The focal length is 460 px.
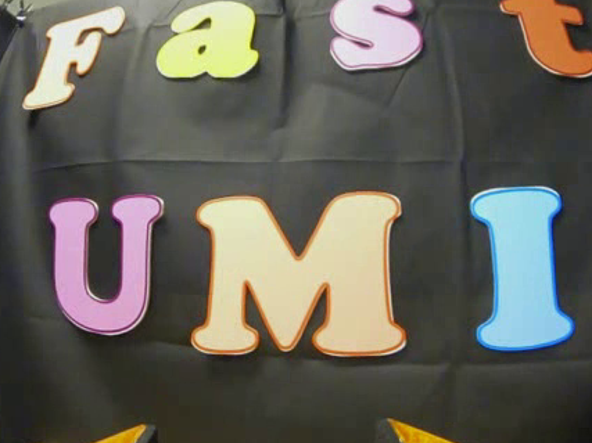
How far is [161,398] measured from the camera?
706mm

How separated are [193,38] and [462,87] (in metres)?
0.59

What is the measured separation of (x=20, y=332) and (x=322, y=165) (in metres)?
0.71

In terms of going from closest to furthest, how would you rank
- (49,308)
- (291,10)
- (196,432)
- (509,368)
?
(509,368)
(196,432)
(49,308)
(291,10)

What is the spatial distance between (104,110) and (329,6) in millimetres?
556

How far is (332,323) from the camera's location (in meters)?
0.67

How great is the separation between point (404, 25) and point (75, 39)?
84.8cm

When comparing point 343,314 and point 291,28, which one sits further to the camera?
point 291,28

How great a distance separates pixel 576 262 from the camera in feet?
1.99

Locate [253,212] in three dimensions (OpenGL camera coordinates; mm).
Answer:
(-71, 19, -761)

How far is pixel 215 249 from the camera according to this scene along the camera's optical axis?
757 millimetres

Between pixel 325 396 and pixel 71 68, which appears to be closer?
pixel 325 396

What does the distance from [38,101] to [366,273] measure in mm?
940

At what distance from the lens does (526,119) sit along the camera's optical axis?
2.300 ft

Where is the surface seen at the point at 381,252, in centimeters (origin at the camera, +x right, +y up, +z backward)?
(13.2, -5.1, -68.8)

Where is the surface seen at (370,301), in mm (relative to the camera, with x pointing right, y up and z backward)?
(114, -132, -668)

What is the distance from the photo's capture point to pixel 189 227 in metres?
0.79

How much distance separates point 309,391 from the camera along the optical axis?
0.65 meters

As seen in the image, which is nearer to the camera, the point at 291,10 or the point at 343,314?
the point at 343,314

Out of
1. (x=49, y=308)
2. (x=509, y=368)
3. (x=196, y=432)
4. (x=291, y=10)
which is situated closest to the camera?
(x=509, y=368)

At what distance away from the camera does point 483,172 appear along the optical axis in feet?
2.28

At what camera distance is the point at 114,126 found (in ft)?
2.96

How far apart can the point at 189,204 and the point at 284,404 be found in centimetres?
42.5
